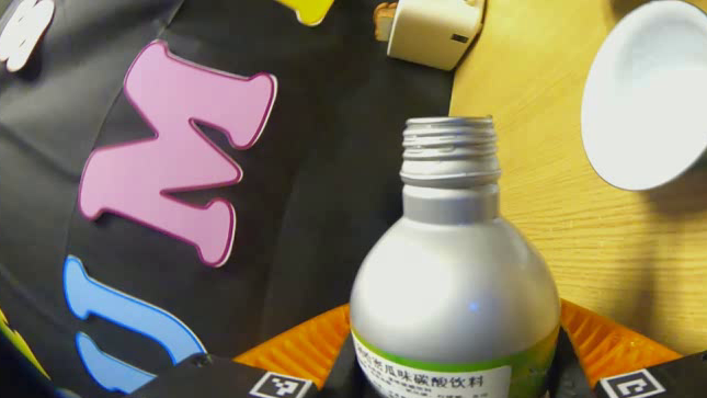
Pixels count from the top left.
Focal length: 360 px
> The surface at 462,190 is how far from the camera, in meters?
0.083 metres
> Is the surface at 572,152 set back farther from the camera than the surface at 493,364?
yes
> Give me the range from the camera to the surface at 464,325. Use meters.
0.076 metres
